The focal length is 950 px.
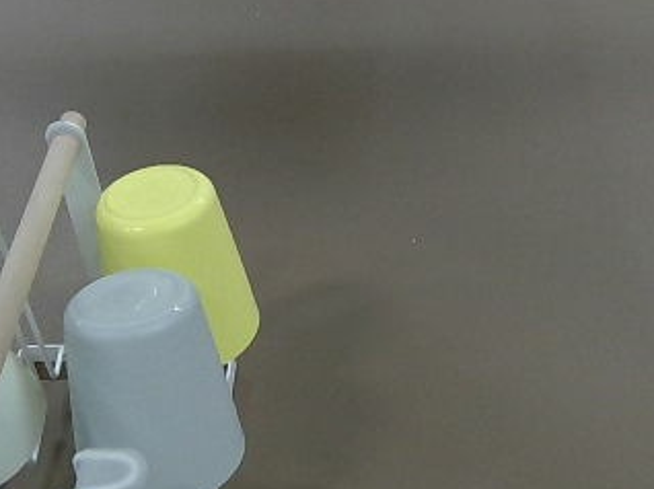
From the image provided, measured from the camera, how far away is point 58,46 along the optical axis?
2.765ft

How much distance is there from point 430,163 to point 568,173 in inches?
3.76

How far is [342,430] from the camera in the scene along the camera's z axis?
528 millimetres

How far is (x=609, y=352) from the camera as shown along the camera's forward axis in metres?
0.561

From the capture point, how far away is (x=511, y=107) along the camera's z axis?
2.427 feet

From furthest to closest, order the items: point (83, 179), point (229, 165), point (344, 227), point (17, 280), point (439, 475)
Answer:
point (229, 165) > point (344, 227) > point (439, 475) > point (83, 179) > point (17, 280)

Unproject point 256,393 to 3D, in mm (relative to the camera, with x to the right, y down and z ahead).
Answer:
(-41, 86, 549)

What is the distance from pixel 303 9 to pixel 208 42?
94mm

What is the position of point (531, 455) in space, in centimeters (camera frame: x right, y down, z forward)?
(10.8, 11.2, 51.2)

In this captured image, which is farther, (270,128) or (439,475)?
(270,128)

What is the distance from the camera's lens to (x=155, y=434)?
0.377 m

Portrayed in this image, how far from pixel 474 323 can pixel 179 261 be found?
0.225 metres

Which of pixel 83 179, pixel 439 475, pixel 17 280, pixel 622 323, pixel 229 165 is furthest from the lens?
pixel 229 165

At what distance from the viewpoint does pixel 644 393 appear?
53.9cm

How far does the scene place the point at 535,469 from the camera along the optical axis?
0.506 metres

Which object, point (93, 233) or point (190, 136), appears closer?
point (93, 233)

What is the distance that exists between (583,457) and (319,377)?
15.0 cm

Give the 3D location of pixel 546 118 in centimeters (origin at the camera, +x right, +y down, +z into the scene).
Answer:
(16.4, -9.5, 72.7)

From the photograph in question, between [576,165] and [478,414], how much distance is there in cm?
23.3

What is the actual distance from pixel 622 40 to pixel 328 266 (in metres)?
0.349

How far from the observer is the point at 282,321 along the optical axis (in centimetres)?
58.8

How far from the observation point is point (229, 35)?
2.751 feet

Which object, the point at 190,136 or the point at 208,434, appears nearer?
the point at 208,434
